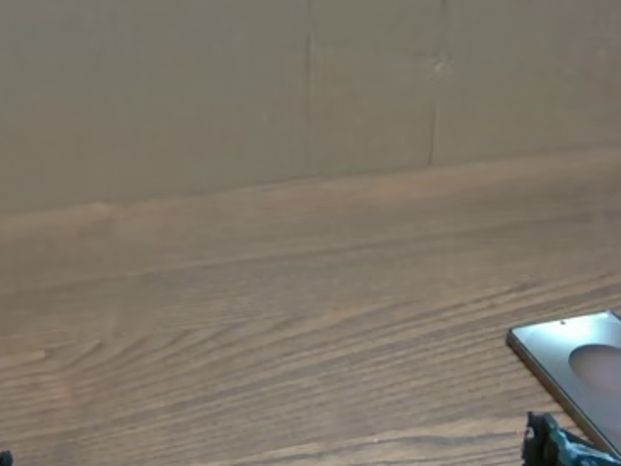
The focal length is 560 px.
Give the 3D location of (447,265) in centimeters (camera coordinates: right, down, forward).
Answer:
(11.4, 2.7, 47.4)

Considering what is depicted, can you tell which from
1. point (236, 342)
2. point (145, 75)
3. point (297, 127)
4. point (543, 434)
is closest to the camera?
point (543, 434)

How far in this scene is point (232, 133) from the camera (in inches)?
23.68

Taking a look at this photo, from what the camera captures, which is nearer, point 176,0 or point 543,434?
point 543,434

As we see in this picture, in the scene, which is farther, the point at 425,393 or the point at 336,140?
the point at 336,140

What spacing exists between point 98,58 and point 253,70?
0.510 ft

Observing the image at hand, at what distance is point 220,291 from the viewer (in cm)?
44.3

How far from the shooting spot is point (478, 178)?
63.7cm

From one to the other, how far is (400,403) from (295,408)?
0.205 feet

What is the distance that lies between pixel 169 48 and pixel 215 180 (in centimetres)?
14.6

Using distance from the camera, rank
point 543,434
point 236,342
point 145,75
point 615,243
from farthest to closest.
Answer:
1. point 145,75
2. point 615,243
3. point 236,342
4. point 543,434

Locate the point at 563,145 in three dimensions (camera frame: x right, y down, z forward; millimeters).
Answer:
(306, -105, 704)

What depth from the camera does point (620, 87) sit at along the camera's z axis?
2.257ft

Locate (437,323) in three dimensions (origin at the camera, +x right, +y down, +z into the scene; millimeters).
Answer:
(90, 65, 402)

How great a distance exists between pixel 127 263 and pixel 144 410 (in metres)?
0.184

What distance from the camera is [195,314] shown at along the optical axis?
41.4 cm

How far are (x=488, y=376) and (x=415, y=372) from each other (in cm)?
4.5

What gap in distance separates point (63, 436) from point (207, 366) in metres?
0.098

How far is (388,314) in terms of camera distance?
41.3cm

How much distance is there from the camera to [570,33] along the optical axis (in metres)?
0.644

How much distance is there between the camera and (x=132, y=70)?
21.67 inches

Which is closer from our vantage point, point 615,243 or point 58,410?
point 58,410

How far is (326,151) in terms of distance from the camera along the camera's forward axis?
63.6 cm
